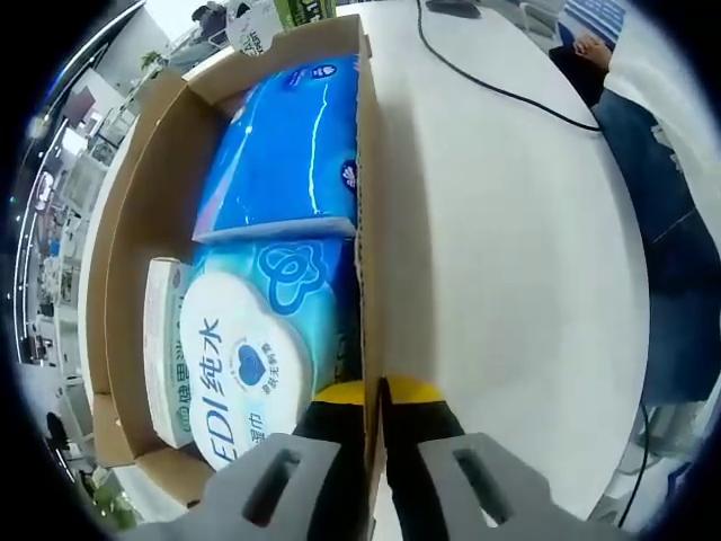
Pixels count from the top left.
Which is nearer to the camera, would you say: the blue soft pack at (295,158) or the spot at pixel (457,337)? The blue soft pack at (295,158).
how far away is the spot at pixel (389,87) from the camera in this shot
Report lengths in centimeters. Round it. 17 cm.
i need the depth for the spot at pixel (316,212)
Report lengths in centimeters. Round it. 9 cm.
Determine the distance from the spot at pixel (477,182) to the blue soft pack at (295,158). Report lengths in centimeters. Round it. 12 cm.
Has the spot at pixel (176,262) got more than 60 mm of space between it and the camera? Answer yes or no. Yes.
